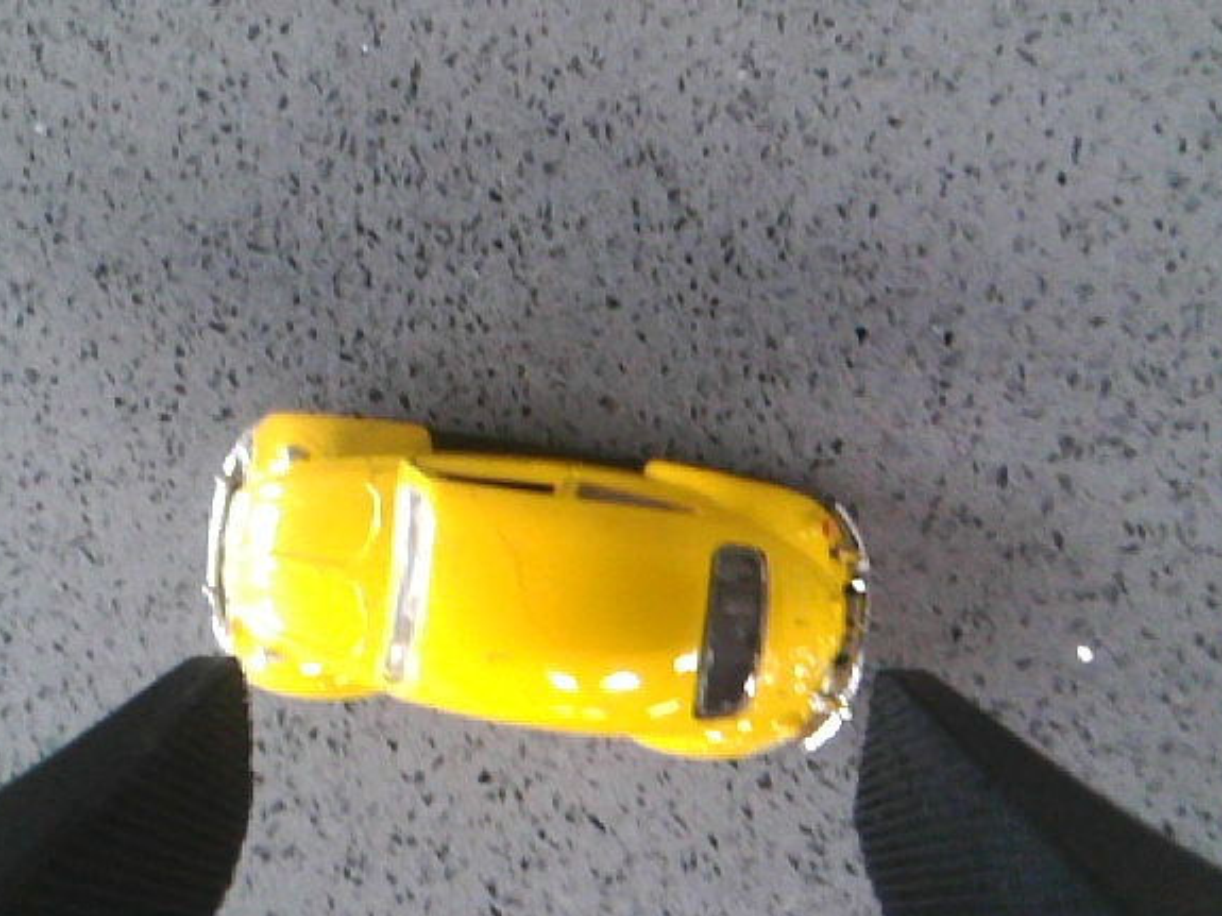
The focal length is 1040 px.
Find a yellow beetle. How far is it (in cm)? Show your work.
Pixel: (676, 606)
Edges: (209, 536), (863, 636)
Size in the image = sqrt((863 - 209)**2 + (636 - 536)**2) = 662 px
True size ~ 11.2 cm
Distance = focal length * true size / size in the image = 1040 * 11.2 / 662 = 17.6 cm
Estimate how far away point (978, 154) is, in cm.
18.3
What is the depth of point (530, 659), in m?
0.162
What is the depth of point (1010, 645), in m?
0.185
